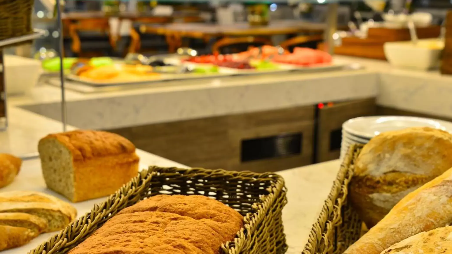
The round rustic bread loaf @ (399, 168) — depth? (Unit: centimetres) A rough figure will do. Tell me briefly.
Around 132 cm.
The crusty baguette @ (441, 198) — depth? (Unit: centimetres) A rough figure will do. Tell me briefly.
Around 116 cm.
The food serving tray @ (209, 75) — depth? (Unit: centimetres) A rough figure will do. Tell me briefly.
Around 287 cm.
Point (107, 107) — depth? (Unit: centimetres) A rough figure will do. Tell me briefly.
Around 249 cm.
